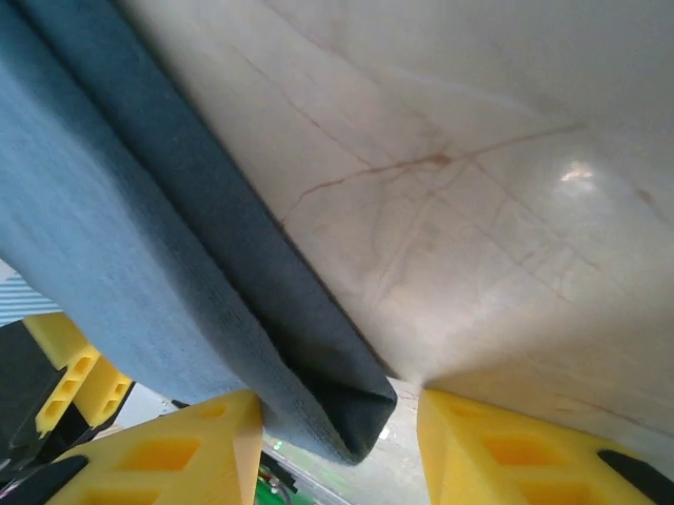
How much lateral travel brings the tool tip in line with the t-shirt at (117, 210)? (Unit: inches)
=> Left: 1.5 inches.
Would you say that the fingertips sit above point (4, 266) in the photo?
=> No.
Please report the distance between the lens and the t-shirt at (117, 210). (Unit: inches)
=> About 2.8 inches.
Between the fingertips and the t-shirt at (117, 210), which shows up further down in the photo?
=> The fingertips.
